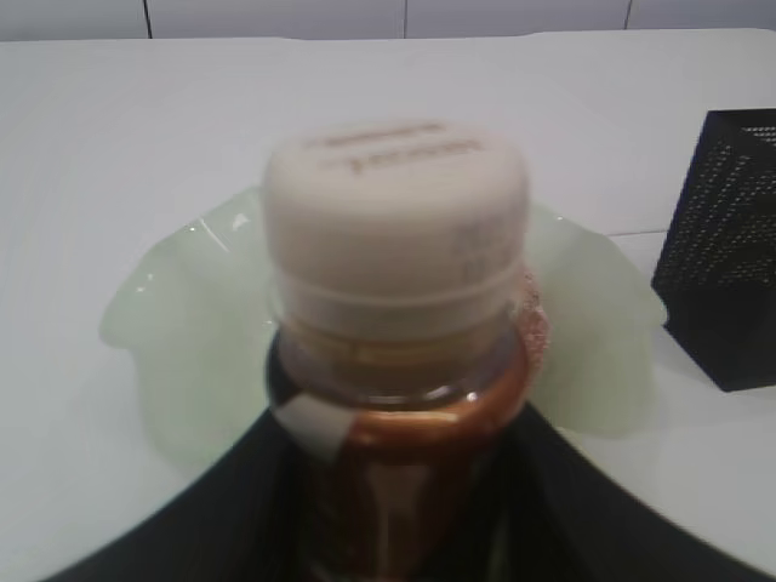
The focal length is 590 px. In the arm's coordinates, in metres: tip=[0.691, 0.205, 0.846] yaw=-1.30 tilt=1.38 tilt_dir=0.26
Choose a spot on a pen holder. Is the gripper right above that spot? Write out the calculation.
Pen holder: at (729, 250)
Where the gripper would land: below the image
Gap right in the image ~ 0.148 m
Gap up in the image ~ 0.147 m
Image right, in the arm's axes = (cos(yaw), sin(yaw)) = (cos(-1.30), sin(-1.30)) = (0.267, -0.964)
Image up, in the arm's axes = (-sin(yaw), cos(yaw)) = (0.964, 0.267)
Move = gap right * image right + gap up * image up = 0.148 * (0.267, -0.964) + 0.147 * (0.964, 0.267) = (0.181, -0.103) m
Goal = tip + move = (0.691, 0.205) + (0.181, -0.103) = (0.872, 0.102) m
Length of the move = sqrt(0.181**2 + (-0.103)**2) = 0.208 m
Lined up (within 0.02 m)? 0.208 >= 0.02, so no
